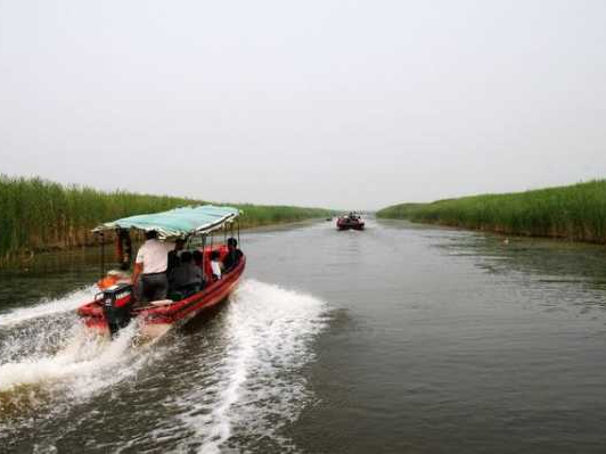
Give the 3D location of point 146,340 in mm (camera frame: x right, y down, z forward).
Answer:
(-2756, 2004, 8543)

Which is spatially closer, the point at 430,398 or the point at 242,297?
the point at 430,398

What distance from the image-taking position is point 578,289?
12679 mm

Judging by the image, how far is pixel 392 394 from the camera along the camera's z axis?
6.01 meters

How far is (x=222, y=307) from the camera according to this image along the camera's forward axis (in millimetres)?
11879

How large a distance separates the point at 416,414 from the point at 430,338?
3.24m

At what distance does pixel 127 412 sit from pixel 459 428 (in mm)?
3637

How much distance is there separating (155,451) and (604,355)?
6.49m

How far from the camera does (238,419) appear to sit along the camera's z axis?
5349 mm

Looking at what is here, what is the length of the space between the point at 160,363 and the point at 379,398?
341cm

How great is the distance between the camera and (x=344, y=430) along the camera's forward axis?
5.04 m

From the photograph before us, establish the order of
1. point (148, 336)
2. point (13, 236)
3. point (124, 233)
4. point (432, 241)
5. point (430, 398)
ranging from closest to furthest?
point (430, 398), point (148, 336), point (124, 233), point (13, 236), point (432, 241)

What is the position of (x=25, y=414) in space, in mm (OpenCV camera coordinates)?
(-3100, 2101, 5391)

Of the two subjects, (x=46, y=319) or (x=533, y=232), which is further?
(x=533, y=232)

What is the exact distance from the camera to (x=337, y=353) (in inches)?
308

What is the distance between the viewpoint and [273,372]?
22.8 ft

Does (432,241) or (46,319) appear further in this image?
(432,241)

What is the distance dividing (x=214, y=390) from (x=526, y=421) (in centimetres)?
360

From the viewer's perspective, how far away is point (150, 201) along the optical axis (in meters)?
33.1

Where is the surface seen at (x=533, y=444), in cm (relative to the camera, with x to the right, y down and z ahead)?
(220, 208, 475)

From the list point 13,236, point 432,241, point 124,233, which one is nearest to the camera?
point 124,233

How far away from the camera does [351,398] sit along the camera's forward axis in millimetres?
5913

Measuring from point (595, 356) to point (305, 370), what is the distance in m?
4.28
